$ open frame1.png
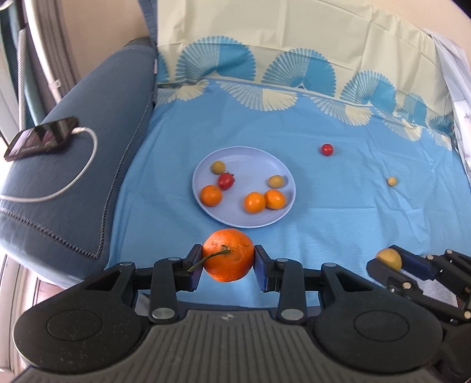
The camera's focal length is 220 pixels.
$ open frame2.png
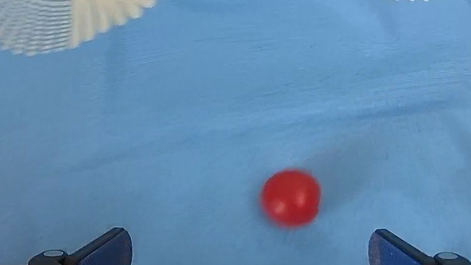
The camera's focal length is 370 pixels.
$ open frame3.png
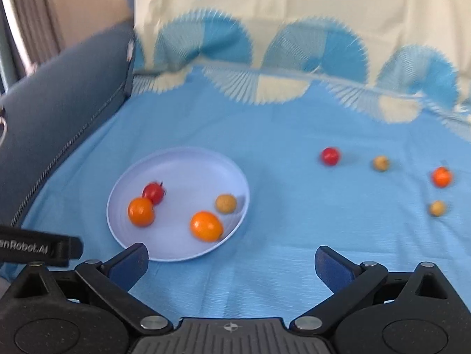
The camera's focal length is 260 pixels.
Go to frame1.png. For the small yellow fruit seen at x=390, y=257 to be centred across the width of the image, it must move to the left.
